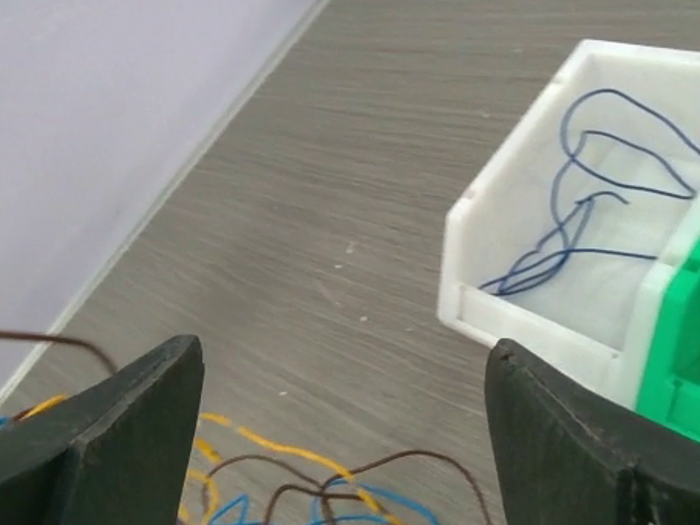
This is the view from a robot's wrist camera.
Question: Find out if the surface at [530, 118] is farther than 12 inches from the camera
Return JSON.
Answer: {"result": true}

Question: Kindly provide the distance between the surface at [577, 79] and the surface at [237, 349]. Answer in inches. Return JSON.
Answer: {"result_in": 11.5}

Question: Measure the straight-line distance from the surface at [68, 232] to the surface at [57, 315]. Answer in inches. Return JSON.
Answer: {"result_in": 3.5}

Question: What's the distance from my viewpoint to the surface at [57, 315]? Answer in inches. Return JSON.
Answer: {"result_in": 27.6}

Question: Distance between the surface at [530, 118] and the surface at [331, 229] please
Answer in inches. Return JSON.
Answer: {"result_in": 7.6}

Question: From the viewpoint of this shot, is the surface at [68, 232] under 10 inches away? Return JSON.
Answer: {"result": false}

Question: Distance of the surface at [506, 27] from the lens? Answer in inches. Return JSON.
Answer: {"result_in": 22.4}

